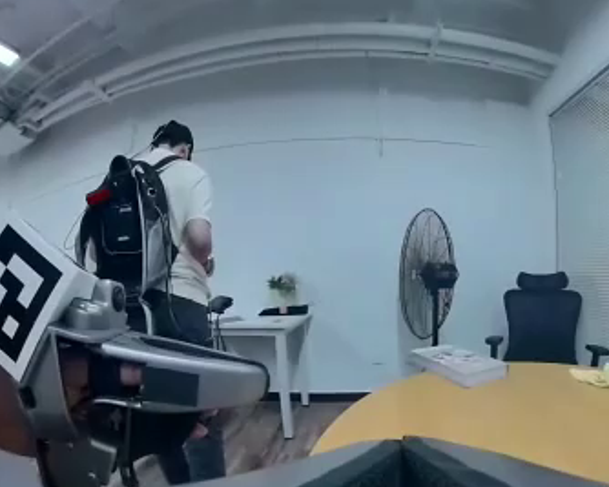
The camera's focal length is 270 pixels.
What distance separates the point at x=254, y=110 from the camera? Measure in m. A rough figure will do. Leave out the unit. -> 2.5
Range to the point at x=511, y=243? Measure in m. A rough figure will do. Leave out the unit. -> 1.7
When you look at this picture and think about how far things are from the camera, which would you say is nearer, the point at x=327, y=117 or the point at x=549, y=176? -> point at x=549, y=176
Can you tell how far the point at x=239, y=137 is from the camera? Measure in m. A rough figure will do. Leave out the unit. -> 2.4
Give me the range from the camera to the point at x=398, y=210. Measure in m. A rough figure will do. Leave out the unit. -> 2.0
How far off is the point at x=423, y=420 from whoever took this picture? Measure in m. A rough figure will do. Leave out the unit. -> 0.4
